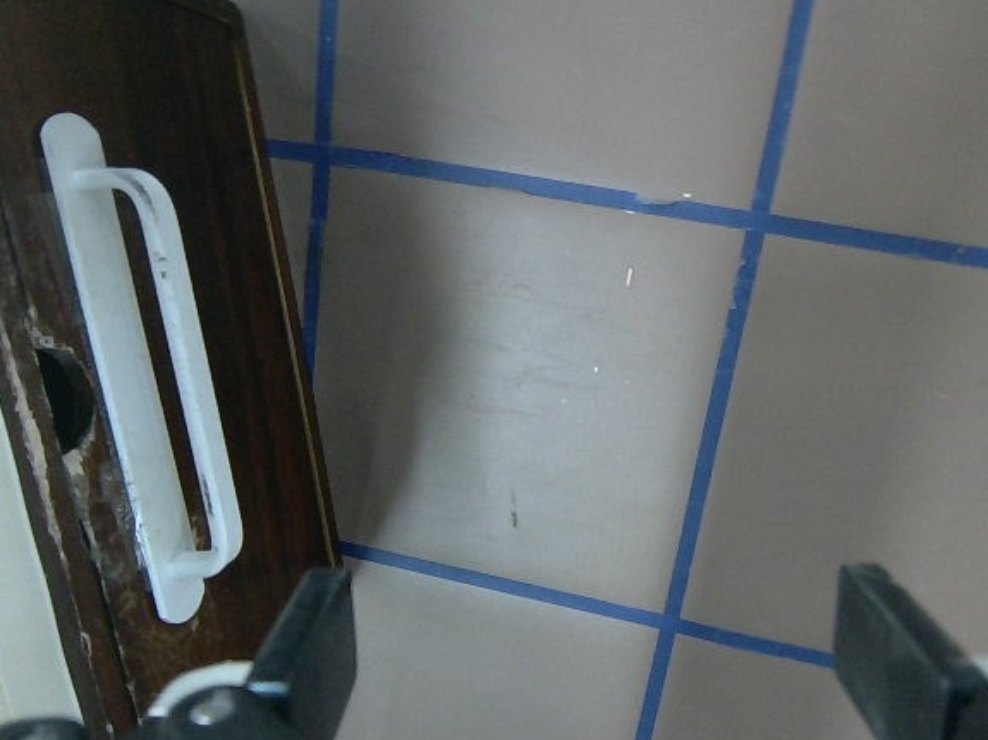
**Question:** The handle, length end to end?
**Answer:** 0.179 m

